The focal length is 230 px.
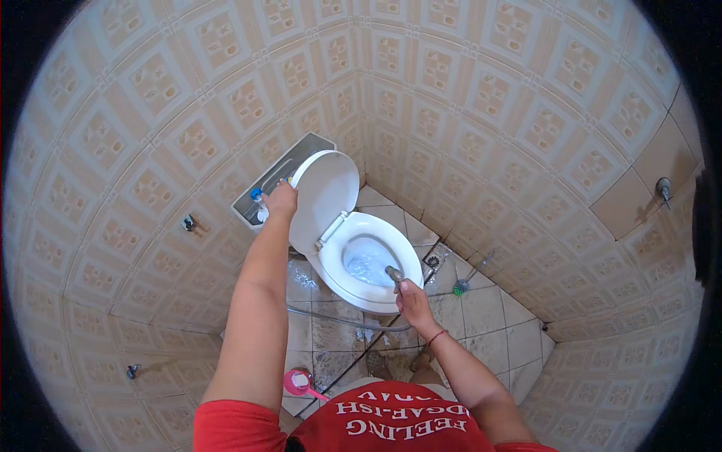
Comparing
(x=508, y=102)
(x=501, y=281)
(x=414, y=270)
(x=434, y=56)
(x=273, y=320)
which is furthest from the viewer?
(x=501, y=281)

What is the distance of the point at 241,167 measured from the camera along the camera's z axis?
716 millimetres

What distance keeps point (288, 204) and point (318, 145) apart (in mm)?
503

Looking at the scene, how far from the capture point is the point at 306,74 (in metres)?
0.671

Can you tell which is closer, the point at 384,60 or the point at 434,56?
the point at 434,56

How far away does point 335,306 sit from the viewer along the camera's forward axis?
1.283 meters

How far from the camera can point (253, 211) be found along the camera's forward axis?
84.6 centimetres

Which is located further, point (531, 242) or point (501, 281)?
point (501, 281)

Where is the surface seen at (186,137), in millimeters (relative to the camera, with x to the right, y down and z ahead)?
(-484, -256, 486)

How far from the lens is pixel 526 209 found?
0.748 m

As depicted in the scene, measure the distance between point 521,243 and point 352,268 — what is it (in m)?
0.861

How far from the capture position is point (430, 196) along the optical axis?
1.193 meters

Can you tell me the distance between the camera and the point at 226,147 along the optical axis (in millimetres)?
622

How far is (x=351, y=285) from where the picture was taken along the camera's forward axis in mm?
944

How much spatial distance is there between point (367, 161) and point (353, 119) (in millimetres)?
376

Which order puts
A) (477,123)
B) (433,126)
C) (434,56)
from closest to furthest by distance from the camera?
(434,56)
(477,123)
(433,126)

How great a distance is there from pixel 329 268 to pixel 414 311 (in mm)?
572

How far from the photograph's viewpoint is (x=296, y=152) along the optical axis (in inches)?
34.06

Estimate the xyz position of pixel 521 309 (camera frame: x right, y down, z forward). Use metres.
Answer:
(1.100, 0.548, 1.189)

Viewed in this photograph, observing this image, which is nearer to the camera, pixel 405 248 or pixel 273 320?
pixel 273 320

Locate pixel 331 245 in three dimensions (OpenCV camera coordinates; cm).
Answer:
(-10.6, 7.5, 98.5)

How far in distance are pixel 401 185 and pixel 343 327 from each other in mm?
878

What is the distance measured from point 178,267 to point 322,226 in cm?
64.6
